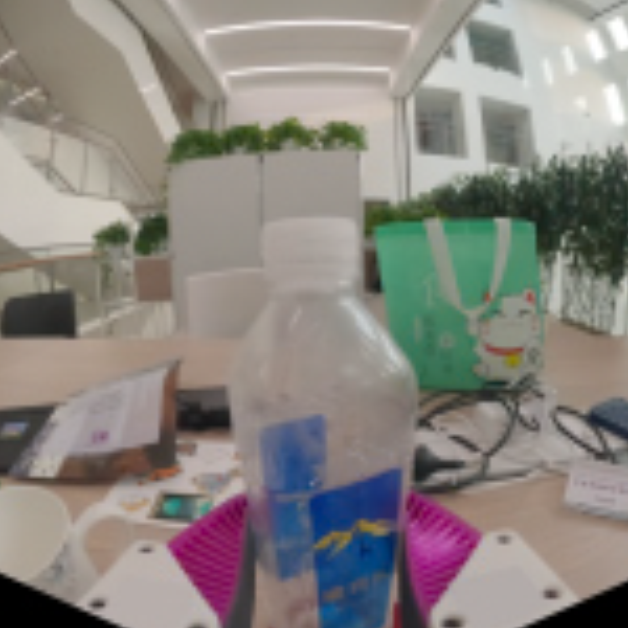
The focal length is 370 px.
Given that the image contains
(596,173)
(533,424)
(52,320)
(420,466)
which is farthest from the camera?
(596,173)

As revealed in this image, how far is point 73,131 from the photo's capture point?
3737 mm

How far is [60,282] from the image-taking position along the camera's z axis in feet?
12.177

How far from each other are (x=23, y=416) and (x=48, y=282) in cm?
429.9

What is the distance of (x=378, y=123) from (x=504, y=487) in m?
7.885

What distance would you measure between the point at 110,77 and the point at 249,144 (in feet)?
10.824

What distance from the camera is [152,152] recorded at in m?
5.551

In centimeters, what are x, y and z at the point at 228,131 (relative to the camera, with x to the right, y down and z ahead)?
(-72.1, -154.0, 274.2)

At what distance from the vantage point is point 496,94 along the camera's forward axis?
5093 millimetres

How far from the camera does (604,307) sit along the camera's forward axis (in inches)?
98.41

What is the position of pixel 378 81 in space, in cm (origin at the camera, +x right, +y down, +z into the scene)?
(134.8, -510.0, 668.0)

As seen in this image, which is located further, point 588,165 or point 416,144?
point 416,144

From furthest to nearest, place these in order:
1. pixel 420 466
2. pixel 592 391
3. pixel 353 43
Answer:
1. pixel 353 43
2. pixel 592 391
3. pixel 420 466

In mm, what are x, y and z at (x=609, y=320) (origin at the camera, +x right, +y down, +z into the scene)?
(2635, -14, 2471)

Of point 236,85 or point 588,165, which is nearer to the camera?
point 588,165

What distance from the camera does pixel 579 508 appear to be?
22.5 cm

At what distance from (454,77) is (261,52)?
3697 millimetres

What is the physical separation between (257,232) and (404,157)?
5.320m

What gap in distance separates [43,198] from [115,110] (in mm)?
2160

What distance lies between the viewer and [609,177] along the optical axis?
74.19 inches

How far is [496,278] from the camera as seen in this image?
467 millimetres

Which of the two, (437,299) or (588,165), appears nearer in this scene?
(437,299)

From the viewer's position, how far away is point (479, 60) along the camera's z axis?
16.404 feet
